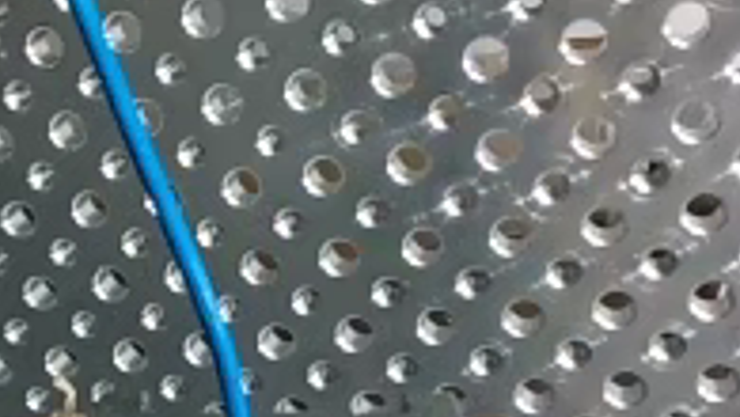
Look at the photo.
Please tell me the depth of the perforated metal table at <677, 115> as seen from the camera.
24.9cm from the camera.
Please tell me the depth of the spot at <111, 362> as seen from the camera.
28.9cm from the camera.
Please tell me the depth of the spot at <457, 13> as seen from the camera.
24.9cm from the camera.
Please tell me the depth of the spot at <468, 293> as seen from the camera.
26.8cm from the camera.
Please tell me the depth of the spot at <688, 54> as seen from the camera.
24.4cm from the camera.
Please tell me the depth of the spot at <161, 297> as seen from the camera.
28.1cm from the camera.
